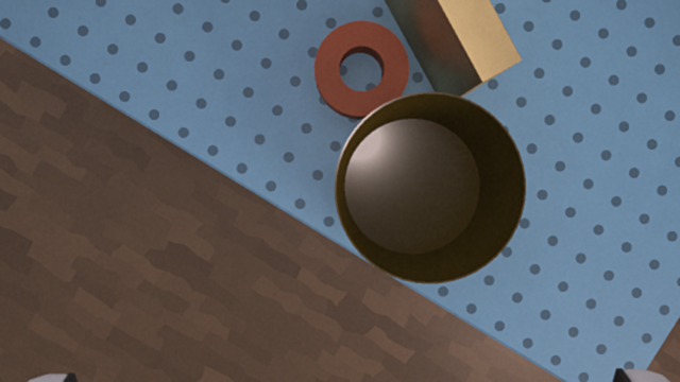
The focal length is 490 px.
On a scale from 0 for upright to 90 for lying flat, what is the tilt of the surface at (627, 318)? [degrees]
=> 90
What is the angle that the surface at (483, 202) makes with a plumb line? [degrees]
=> 10
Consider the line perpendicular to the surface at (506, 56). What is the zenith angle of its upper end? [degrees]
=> 0
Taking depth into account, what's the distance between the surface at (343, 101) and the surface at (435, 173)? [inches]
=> 3
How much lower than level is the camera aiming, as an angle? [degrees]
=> 88
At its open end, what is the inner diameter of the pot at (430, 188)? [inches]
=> 4
